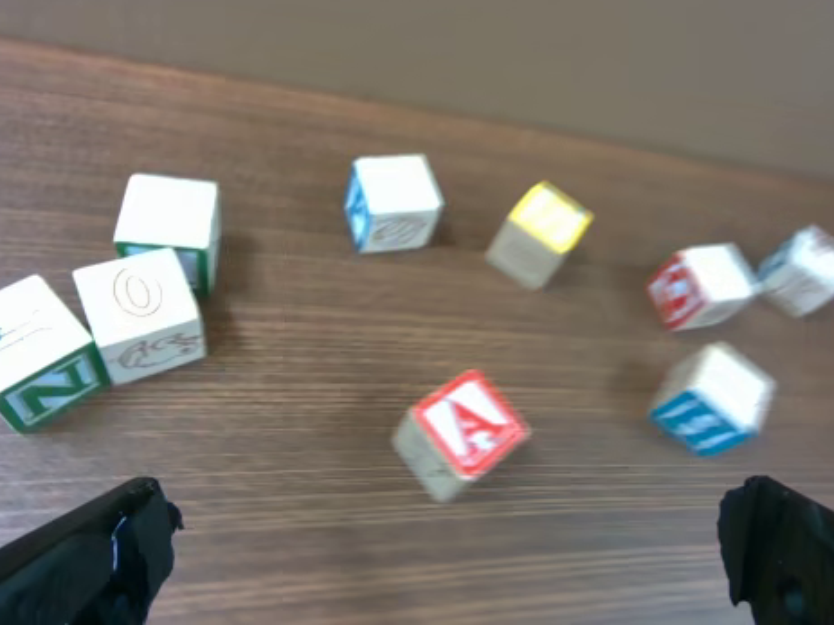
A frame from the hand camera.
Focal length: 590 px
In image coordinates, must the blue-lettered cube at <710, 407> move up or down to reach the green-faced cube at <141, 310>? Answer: up
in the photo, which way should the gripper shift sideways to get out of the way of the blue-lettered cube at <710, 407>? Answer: left
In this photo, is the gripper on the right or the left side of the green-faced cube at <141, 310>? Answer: right
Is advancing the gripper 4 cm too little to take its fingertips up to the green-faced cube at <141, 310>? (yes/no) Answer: yes
